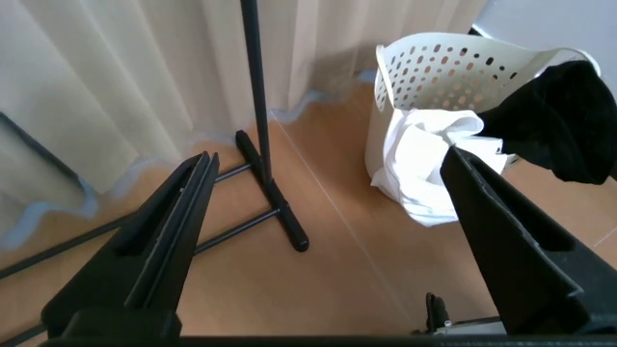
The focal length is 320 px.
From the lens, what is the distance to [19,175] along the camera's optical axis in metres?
0.68

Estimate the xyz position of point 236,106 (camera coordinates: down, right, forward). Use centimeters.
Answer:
(-18.0, -19.0, 86.7)

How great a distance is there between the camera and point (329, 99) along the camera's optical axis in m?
1.08

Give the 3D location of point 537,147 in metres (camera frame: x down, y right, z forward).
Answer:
(-0.045, 0.428, 0.579)

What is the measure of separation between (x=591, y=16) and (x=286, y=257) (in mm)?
1064

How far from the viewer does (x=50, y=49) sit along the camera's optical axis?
553mm

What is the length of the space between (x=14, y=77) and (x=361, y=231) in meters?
0.77

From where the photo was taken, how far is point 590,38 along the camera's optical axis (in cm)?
89.4

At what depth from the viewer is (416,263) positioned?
80.4 centimetres

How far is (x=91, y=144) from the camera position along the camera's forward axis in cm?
71.1

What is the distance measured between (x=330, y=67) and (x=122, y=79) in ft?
1.89

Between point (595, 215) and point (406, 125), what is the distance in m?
0.76

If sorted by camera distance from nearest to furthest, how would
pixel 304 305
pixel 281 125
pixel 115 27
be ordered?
1. pixel 115 27
2. pixel 304 305
3. pixel 281 125

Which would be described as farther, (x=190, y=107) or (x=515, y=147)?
(x=190, y=107)

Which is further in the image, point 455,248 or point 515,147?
point 455,248

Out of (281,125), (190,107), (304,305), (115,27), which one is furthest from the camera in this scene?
(281,125)

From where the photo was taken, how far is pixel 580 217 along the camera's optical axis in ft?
2.94

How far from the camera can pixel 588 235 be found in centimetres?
86.9

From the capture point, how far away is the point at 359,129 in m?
1.02

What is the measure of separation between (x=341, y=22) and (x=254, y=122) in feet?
1.28

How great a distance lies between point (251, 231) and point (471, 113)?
0.58 metres

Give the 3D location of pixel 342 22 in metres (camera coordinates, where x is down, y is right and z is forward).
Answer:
(-0.396, 0.097, 0.834)

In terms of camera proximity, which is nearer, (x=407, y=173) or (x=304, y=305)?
(x=407, y=173)
